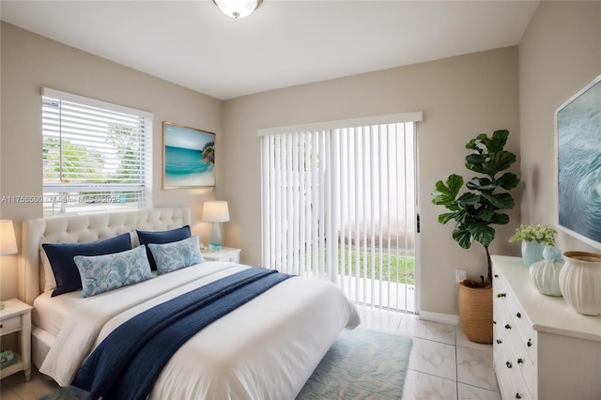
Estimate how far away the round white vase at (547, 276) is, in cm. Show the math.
Edges: (546, 259), (546, 295)
True span ≈ 17.1 cm
Span in the image = 295 − 259 = 36 px
Focal length ≈ 290 px
Depth = focal length × true span / span in the image = 290 × 17.1 / 36 = 137.8 cm
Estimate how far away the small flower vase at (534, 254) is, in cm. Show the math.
Edges: (529, 241), (529, 267)
True span ≈ 15.7 cm
Span in the image = 267 − 241 = 26 px
Depth = focal length × true span / span in the image = 290 × 15.7 / 26 = 175.1 cm
